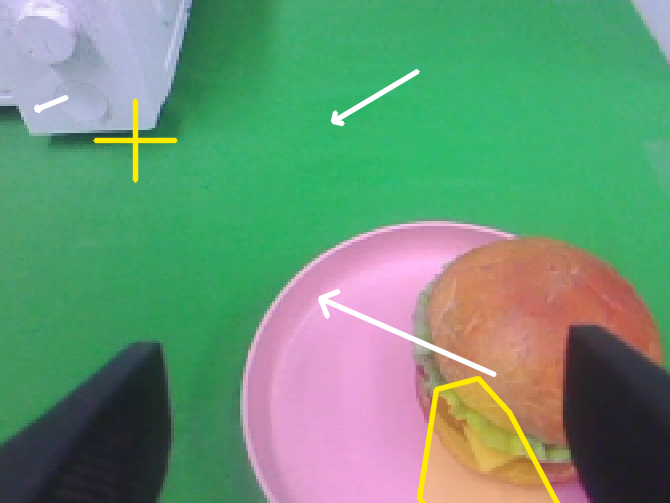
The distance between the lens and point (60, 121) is 51 cm.
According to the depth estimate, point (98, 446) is 9 cm from the camera.
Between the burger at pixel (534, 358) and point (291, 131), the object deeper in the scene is point (291, 131).
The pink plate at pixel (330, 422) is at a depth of 39 cm.
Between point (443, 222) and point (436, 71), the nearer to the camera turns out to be point (443, 222).
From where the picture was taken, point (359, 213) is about 48 cm away.
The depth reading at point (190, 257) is 47 cm.
